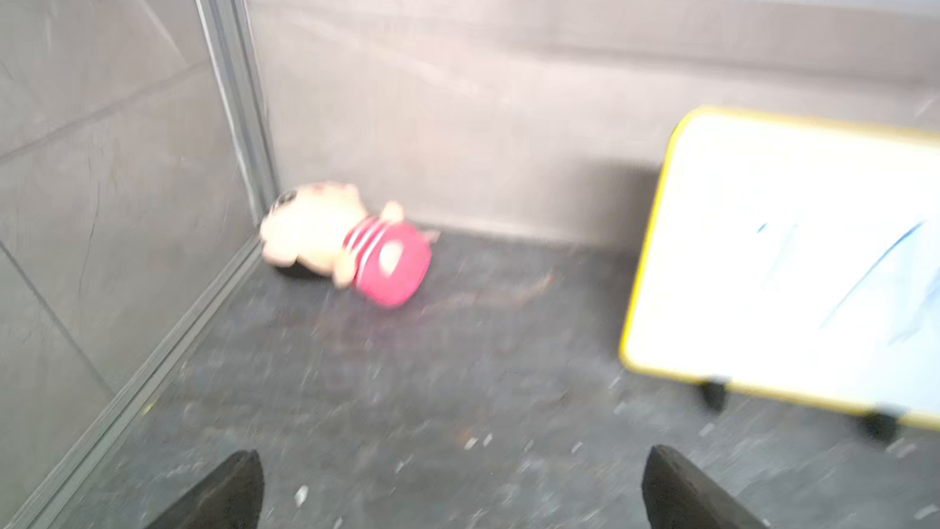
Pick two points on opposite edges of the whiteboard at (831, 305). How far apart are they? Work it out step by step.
Real size ~ 21.4 cm
Opposite edges: (813, 404), (866, 128)
Size in pixels = sqrt((866 - 813)**2 + (404 - 128)**2) = 281 px
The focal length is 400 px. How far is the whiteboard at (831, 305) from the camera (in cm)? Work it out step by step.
Distance = focal length * real size / size in pixels = 400 * 21.4 / 281 = 30.5 cm
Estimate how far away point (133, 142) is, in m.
0.36
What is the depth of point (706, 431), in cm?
33.6
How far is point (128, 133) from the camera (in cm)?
35.5
